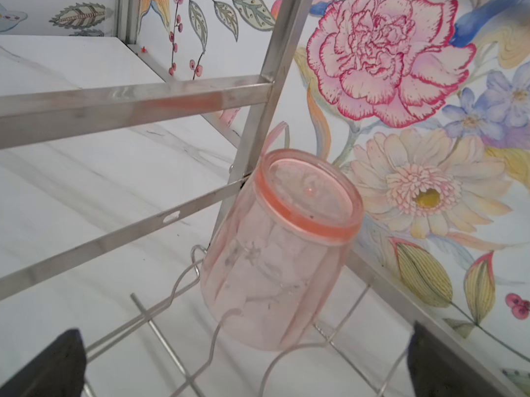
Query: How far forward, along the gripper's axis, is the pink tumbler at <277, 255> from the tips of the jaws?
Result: Close to 2 inches.
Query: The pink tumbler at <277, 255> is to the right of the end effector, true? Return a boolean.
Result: true
